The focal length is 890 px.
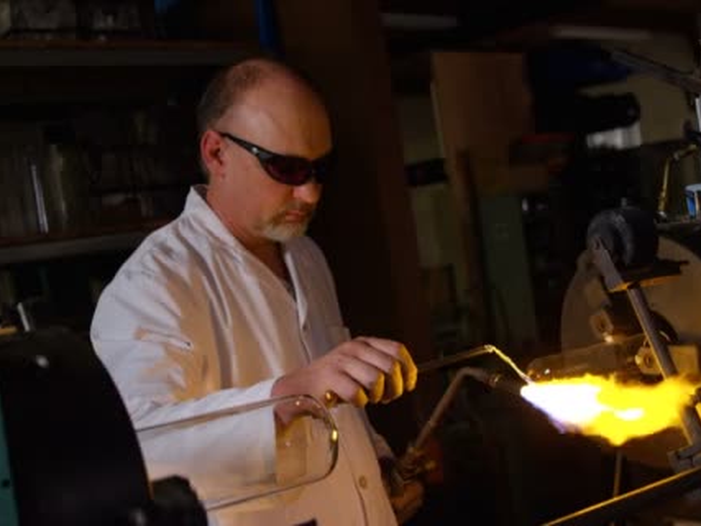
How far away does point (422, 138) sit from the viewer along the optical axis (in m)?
6.15

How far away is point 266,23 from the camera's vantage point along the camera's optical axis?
2451mm

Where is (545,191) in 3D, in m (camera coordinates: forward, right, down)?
(3.52, 0.77, -0.28)

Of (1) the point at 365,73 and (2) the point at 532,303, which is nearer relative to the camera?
(1) the point at 365,73

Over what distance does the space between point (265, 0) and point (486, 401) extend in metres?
1.30

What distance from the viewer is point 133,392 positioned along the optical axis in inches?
45.9

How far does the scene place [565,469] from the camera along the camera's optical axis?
2.63m

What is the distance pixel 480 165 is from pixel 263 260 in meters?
2.41

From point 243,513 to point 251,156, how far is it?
56cm

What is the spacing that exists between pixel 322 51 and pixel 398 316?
0.74 meters

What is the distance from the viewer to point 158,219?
7.61ft

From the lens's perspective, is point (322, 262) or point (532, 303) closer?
point (322, 262)

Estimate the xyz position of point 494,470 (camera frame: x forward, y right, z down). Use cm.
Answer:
(254, 41, 59)

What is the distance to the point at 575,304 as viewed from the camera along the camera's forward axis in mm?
1162

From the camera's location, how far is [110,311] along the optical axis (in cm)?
132

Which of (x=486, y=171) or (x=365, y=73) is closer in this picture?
(x=365, y=73)

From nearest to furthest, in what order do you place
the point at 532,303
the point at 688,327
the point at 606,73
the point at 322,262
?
the point at 688,327
the point at 322,262
the point at 532,303
the point at 606,73

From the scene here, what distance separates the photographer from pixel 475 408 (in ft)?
8.43

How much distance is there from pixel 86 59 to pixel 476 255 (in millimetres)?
1888

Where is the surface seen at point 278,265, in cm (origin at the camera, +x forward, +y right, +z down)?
(166, -13, 0)

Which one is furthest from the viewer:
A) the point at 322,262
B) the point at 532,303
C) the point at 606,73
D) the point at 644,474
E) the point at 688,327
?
the point at 606,73

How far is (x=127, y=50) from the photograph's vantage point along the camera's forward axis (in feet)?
7.23

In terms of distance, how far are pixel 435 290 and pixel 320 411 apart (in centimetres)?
364
